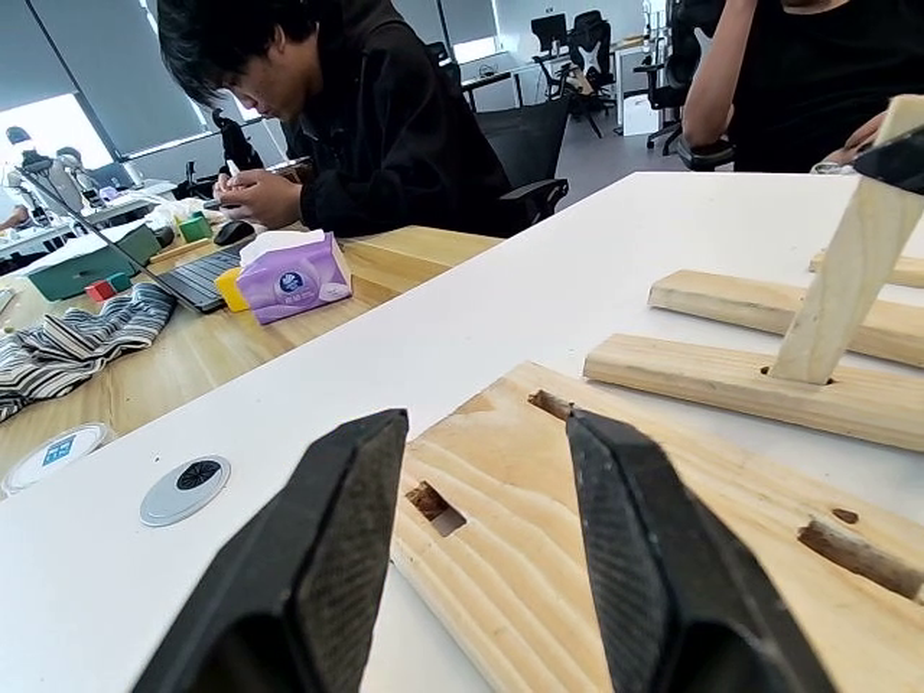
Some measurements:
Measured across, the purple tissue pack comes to 12.3cm.
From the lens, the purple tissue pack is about 52.2cm away.
